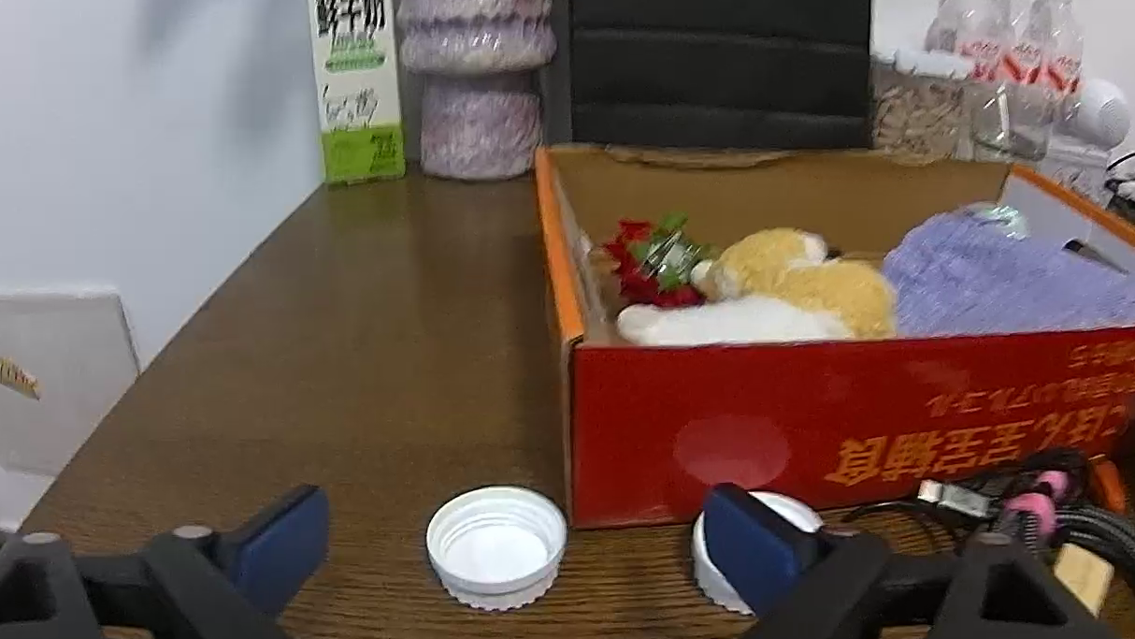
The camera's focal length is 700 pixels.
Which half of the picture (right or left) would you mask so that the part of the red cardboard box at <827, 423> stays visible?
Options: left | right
left

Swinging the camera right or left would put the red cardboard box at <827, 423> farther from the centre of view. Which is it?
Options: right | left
left

